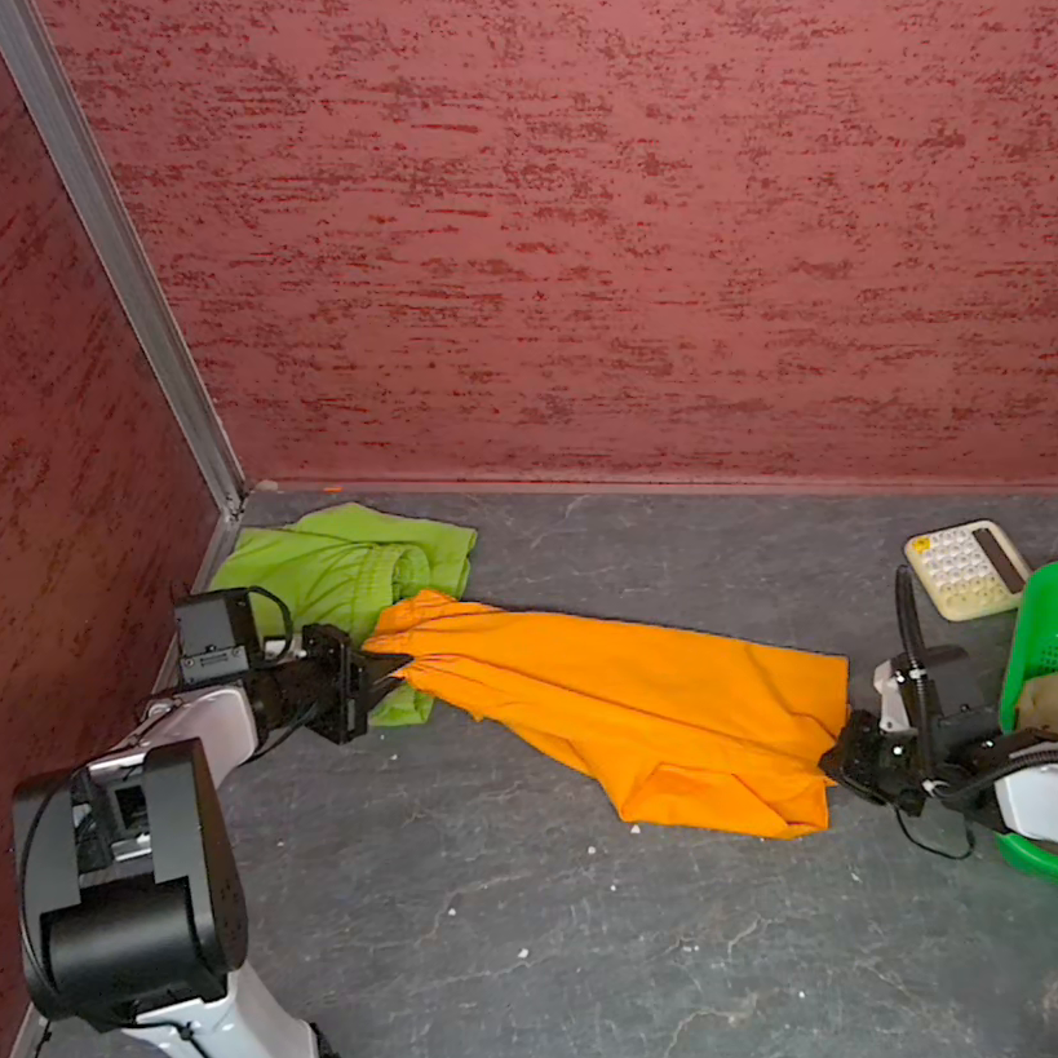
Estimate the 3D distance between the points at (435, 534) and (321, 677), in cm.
35.7
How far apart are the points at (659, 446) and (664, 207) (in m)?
0.339
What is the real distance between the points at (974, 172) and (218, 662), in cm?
85.2
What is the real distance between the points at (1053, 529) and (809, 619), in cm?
37.5
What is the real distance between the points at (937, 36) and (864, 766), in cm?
66.5
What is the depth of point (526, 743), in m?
0.974
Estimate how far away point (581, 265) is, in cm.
102.0
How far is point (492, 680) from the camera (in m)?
0.932
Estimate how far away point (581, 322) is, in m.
1.082
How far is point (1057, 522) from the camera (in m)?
1.225
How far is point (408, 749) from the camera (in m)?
1.001
